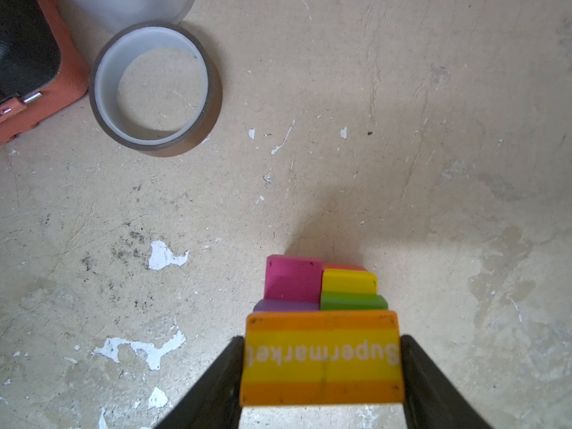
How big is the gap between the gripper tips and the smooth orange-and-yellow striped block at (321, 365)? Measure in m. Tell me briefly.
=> approx 0.009 m
